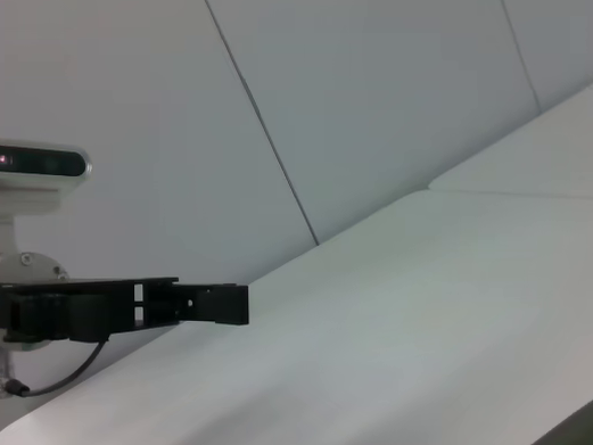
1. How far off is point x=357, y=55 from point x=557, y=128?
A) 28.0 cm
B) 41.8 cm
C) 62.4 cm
A
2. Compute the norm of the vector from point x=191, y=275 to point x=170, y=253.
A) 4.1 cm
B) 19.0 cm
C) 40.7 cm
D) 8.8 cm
A
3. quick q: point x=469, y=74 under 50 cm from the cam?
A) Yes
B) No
B
